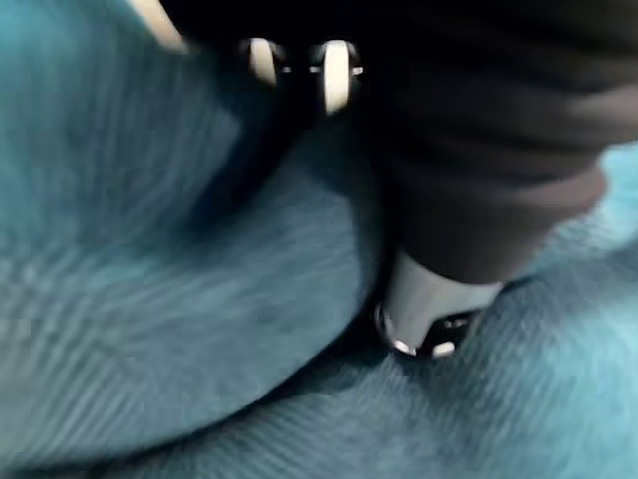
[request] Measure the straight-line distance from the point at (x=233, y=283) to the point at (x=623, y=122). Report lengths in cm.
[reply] The direct distance between the point at (x=233, y=283) and the point at (x=623, y=122) works out to 7.6 centimeters.
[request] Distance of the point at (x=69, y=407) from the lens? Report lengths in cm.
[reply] Relative to the camera, the point at (x=69, y=407) sits at a depth of 7.9 centimeters.
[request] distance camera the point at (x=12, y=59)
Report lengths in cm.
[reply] By my estimate, the point at (x=12, y=59) is 5.7 centimeters from the camera.
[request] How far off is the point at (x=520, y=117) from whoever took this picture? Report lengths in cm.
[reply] The distance between the camera and the point at (x=520, y=117) comes out to 6.2 centimeters.
